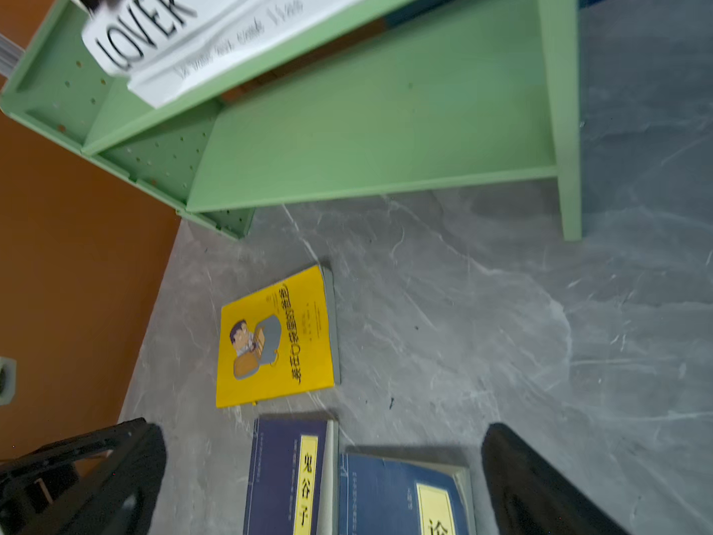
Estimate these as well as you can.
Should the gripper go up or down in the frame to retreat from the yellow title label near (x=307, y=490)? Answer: up
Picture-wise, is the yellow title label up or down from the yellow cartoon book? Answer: down
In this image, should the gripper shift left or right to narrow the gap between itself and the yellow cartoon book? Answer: left
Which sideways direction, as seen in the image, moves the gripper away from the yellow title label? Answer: right
